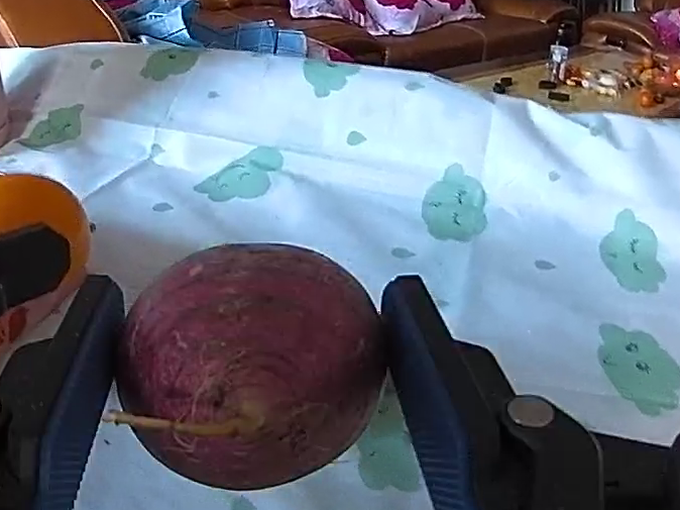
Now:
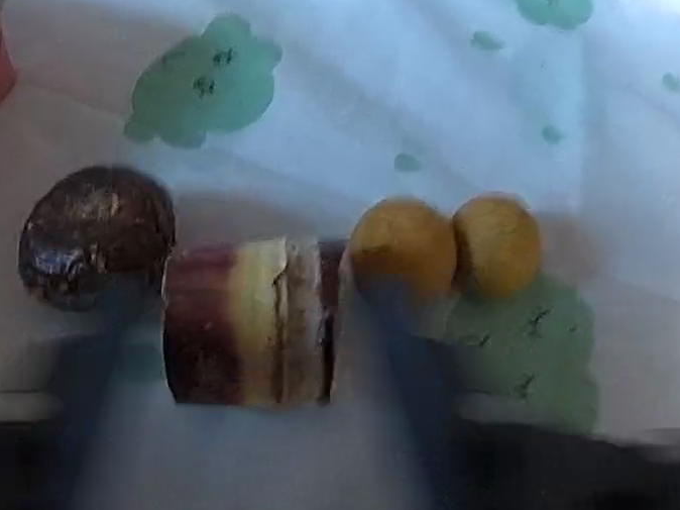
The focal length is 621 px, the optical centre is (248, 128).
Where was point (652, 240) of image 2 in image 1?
[509, 356]
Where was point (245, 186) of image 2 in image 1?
hidden
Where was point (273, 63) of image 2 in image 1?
hidden
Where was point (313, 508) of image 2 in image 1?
[278, 489]
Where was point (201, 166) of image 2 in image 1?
hidden
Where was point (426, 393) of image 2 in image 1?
on the gripper
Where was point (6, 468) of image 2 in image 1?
on the gripper
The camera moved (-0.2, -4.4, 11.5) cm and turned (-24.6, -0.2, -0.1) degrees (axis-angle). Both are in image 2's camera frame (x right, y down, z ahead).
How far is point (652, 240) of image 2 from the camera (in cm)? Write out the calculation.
Match in image 1: (509, 356)
Lens distortion: too large to triangulate
Depth ≈ 15.7 cm
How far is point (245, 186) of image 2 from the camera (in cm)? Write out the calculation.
Match in image 1: hidden, so can't triangulate
Depth ≈ 17.4 cm
